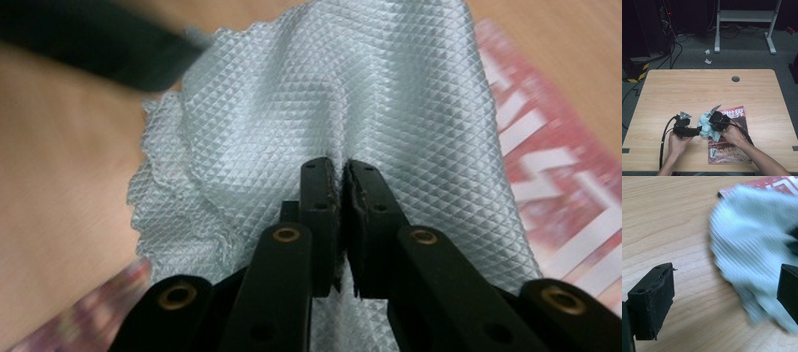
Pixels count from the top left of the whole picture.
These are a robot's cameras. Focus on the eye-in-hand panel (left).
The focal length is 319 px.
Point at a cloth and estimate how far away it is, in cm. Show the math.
Location: (323, 94)
Opposite edges: (144, 136), (498, 146)
Span in the image = sqrt((498 - 144)^2 + (146 - 136)^2) = 354 px
Physical span ≈ 11.2 cm
Depth = focal length * physical span / span in the image = 319 * 11.2 / 354 = 10.1 cm
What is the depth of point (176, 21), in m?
0.130
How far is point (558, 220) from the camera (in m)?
0.114
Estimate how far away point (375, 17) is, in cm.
10.5
